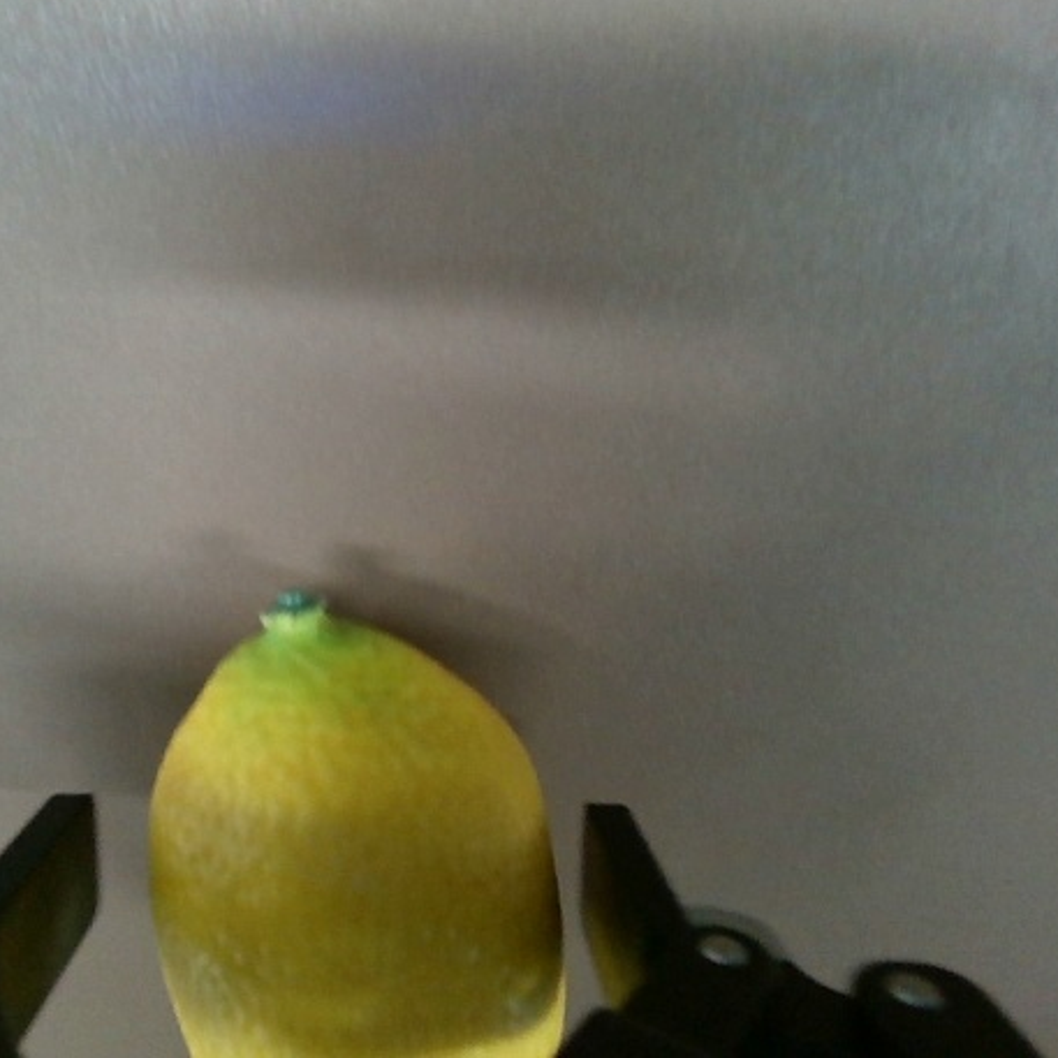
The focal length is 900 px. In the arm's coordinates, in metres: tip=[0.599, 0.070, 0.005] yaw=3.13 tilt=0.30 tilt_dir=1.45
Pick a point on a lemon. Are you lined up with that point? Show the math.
Lemon: at (343, 827)
Where the gripper would land: (344, 810)
Offset right in the image ≈ 0.006 m
Offset up in the image ≈ 0.041 m
Image right, in the arm's axes = (cos(yaw), sin(yaw)) = (cos(3.13), sin(3.13)) = (-1.000, 0.012)
Image up, in the arm's axes = (-sin(yaw), cos(yaw)) = (-0.012, -1.000)
Move = offset right · image right + offset up · image up = 0.006 · (-1.000, 0.012) + 0.041 · (-0.012, -1.000) = (-0.006, -0.041) m
Goal = tip + move = (0.599, 0.070) + (-0.006, -0.041) = (0.593, 0.029) m
Length of the move = √((-0.006)² + (-0.041)²) = 0.041 m
Lined up (within 0.02 m)? 0.041 ≥ 0.02, so no
